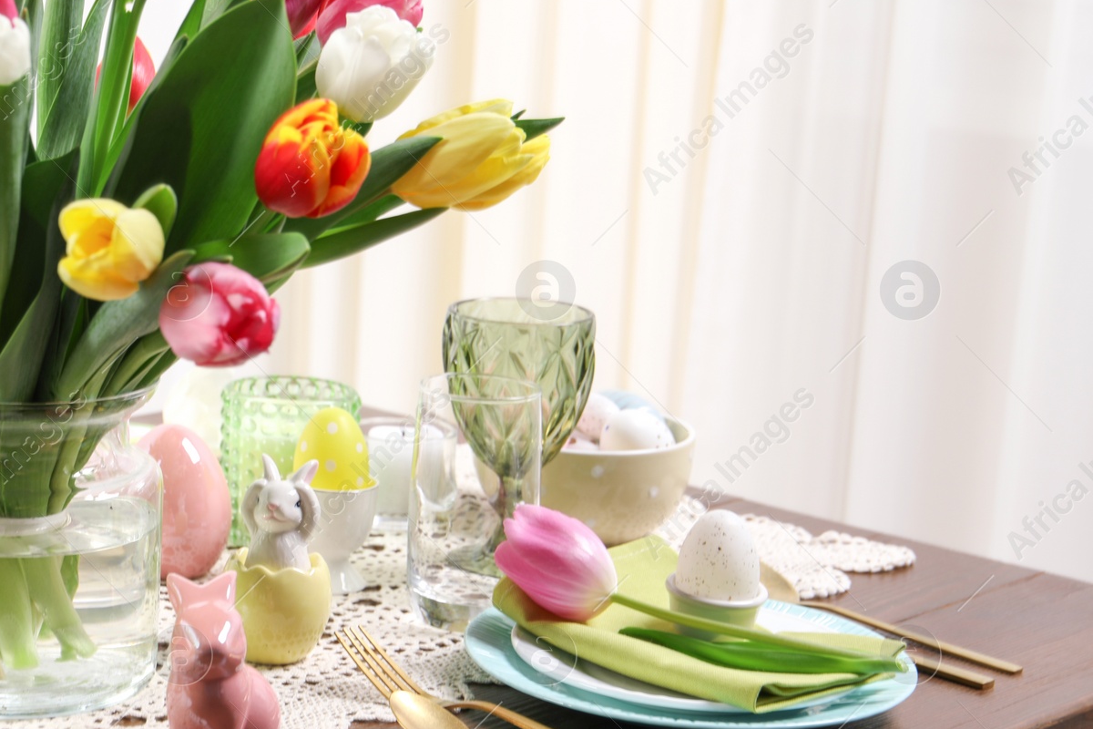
Need depth of the point at (151, 125) from the camera. Answer in cm. Return JSON. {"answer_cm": 103.8}
which is nearer, the gold fork @ (401, 679) or the point at (264, 417)
Return JSON. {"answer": "gold fork @ (401, 679)"}
Depth of the green napkin from the viewer, in cm? Return JSON. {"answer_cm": 113.7}
Let me know whether the blue ceramic plate is farther from the camera than 200 centimeters. Return JSON. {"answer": false}
At what distance from the camera does the point at (286, 527) appear, in cm? Return JSON. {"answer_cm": 117.8}
